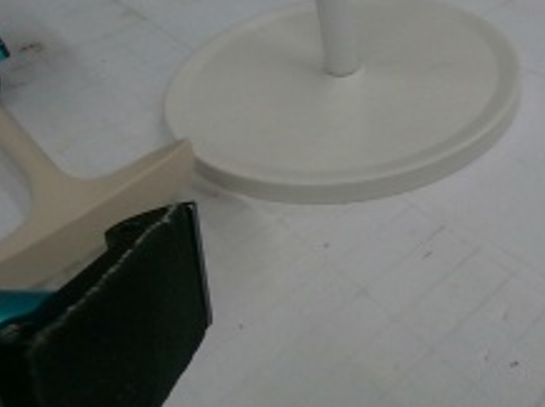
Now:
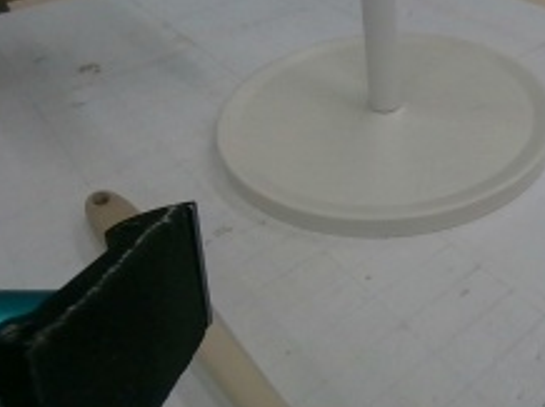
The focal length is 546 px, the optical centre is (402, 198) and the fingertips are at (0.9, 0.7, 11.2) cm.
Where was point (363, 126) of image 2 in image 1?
[320, 90]
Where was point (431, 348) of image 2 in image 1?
[392, 314]
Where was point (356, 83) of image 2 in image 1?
[311, 48]
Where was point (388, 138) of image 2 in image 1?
[346, 101]
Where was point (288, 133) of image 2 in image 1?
[240, 102]
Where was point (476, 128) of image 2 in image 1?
[437, 87]
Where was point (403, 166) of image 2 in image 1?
[361, 129]
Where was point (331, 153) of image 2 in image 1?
[285, 120]
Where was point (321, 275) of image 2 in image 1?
[276, 246]
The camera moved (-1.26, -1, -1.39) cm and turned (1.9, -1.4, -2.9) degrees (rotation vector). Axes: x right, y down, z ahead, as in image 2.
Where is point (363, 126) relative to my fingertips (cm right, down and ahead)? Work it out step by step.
In image 1: (320, 90)
Lens distortion: small
Without the rotation = (320, 90) rotated by (-1.9, 1.4, 2.9) degrees = (339, 105)
Parallax in x = 339 - 363 = -24 px
Pixels from centre = 339 - 402 = -63 px
Depth = (focal length * move right - pixels from centre * move ahead) / parallax = (546 * (-1.26) - (-63) * (-1.39)) / (-24) = (-687.96 - 87.57) / (-24) = -775.53 / (-24) = 32.3 cm
Right of the camera = (x - centre x) * depth / focal length = (363 - 402) * 32.3 / 546 = -2.3 cm
Down from the camera = (y - centre y) * depth / focal length = (126 - 198) * 32.3 / 546 = -4.3 cm
From the fingertips = (right, down, depth) - fingertips = (-2.3, -4.3, 32.3) - (0.9, 0.7, 11.2) = (-3.2, -5.0, 21.1) cm
Between the fingers? no
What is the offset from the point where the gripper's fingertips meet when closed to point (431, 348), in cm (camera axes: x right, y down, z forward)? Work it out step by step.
In image 1: (392, 314)
Lens distortion: small
Without the rotation = (392, 314) rotated by (-1.9, 1.4, 2.9) degrees = (399, 333)
Parallax in x = 399 - 431 = -32 px
Pixels from centre = 399 - 402 = -3 px
Depth = (focal length * move right - pixels from centre * move ahead) / parallax = (546 * (-1.26) - (-3) * (-1.39)) / (-32) = (-687.96 - 4.17) / (-32) = -692.13 / (-32) = 21.6 cm
Right of the camera = (x - centre x) * depth / focal length = (431 - 402) * 21.6 / 546 = 1.1 cm
Down from the camera = (y - centre y) * depth / focal length = (348 - 198) * 21.6 / 546 = 5.9 cm
From the fingertips = (right, down, depth) - fingertips = (1.1, 5.9, 21.6) - (0.9, 0.7, 11.2) = (0.2, 5.2, 10.4) cm
Between the fingers? no
